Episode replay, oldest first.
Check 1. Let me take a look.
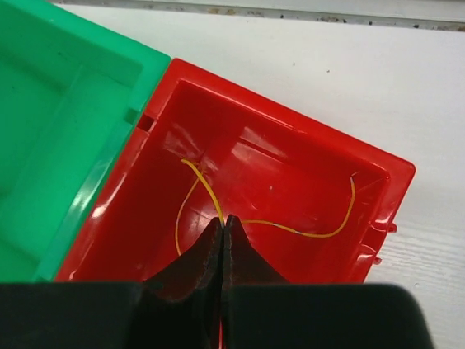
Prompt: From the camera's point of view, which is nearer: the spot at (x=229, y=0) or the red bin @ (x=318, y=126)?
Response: red bin @ (x=318, y=126)

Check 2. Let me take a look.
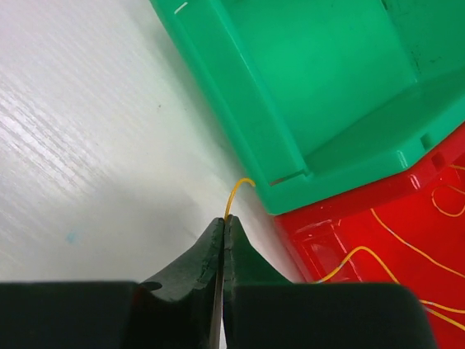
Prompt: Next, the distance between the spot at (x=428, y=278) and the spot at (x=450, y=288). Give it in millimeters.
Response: 14

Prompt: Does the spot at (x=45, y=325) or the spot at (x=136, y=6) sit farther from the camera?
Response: spot at (x=136, y=6)

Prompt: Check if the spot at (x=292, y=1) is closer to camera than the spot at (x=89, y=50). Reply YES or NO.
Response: NO

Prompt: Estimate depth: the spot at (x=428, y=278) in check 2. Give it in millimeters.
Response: 220

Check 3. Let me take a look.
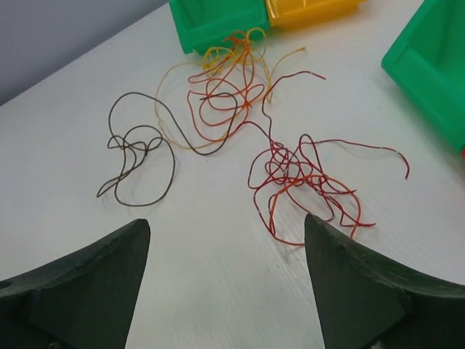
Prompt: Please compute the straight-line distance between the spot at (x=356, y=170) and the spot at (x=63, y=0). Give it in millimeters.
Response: 565

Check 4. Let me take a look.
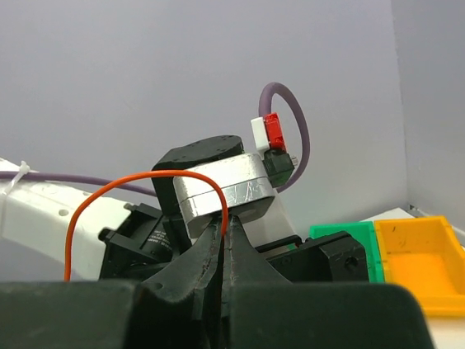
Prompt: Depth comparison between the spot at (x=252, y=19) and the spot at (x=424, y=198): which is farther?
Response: spot at (x=424, y=198)

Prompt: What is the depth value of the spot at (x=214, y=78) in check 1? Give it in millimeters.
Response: 155

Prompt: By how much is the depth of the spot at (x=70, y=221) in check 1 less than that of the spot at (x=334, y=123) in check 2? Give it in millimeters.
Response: 60

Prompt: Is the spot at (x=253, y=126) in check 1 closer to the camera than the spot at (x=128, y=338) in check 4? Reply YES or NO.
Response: NO

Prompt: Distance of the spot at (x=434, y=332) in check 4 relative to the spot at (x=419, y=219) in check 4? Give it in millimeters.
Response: 195

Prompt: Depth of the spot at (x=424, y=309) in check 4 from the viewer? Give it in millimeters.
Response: 454

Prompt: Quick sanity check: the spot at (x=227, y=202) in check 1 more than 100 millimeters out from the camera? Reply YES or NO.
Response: YES

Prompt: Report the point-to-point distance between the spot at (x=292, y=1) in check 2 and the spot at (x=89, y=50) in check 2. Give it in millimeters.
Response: 126

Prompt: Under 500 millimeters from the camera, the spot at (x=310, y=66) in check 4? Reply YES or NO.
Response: NO

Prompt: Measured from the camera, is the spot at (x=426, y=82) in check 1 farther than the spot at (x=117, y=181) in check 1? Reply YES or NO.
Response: YES

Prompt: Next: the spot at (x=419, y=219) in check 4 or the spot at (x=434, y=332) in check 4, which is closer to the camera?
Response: spot at (x=434, y=332) in check 4

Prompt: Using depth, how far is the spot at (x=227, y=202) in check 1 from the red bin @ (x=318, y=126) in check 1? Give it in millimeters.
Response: 87

